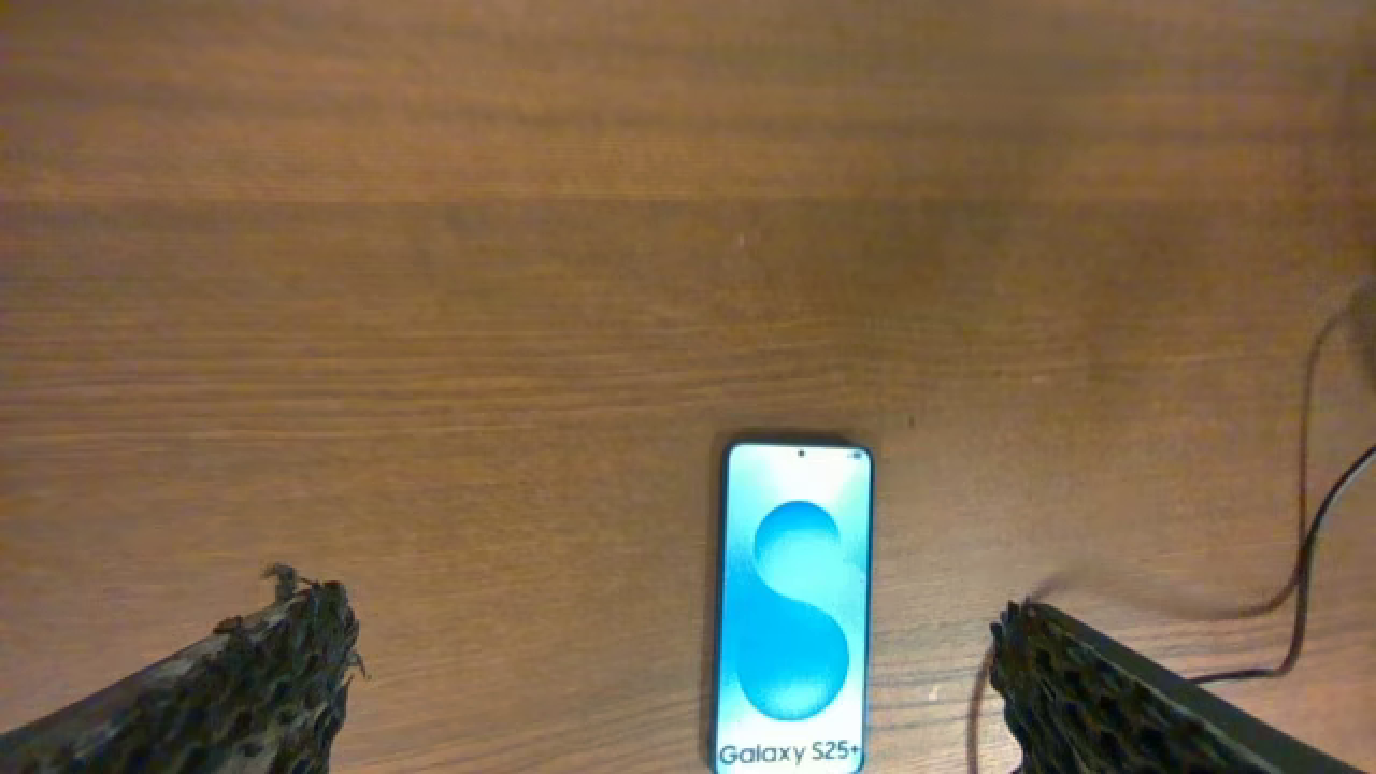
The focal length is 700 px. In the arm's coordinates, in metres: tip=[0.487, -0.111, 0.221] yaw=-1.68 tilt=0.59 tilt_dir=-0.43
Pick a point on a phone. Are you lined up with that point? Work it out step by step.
Phone: at (800, 486)
Where the gripper would land: (579, 510)
Gap right in the image ≈ 0.104 m
Gap up in the image ≈ 0.011 m
Image right, in the arm's axes = (cos(yaw), sin(yaw)) = (cos(-1.68), sin(-1.68)) = (-0.109, -0.994)
Image up, in the arm's axes = (-sin(yaw), cos(yaw)) = (0.994, -0.109)
Move = gap right × image right + gap up × image up = 0.104 × (-0.109, -0.994) + 0.011 × (0.994, -0.109) = (0.000, -0.105) m
New position = tip + move = (0.487, -0.111) + (0.000, -0.105) = (0.487, -0.216) m
Distance to move = √(0.000² + (-0.105)²) = 0.105 m
Lined up (within 0.02 m)? 0.105 ≥ 0.02, so no
